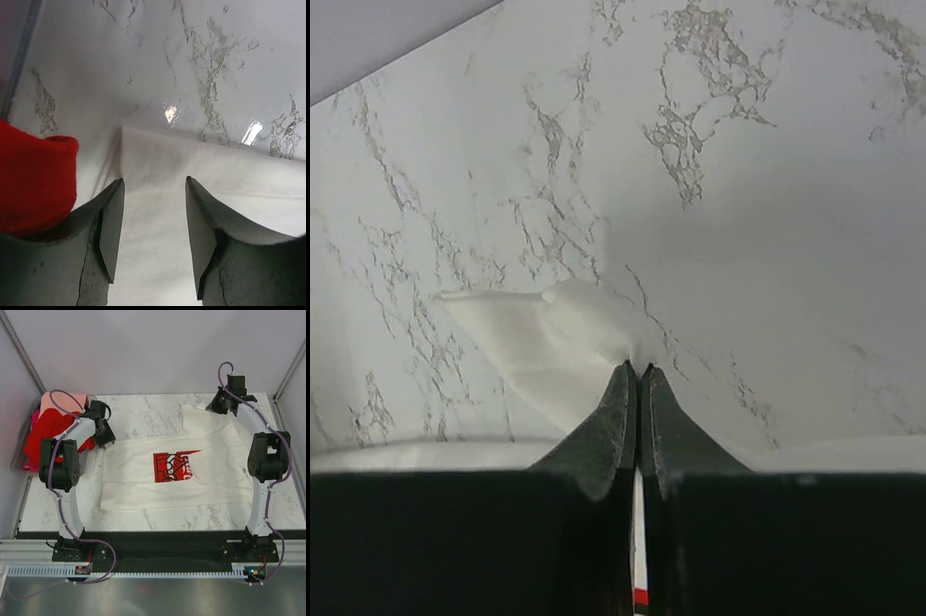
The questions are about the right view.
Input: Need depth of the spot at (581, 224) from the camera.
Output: 28.6 cm.
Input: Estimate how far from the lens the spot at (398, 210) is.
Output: 37.4 cm.
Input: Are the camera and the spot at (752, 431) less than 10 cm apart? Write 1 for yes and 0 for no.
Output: 0
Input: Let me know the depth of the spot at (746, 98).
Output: 22.6 cm.
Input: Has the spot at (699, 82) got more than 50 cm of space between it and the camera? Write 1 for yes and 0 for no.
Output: 0
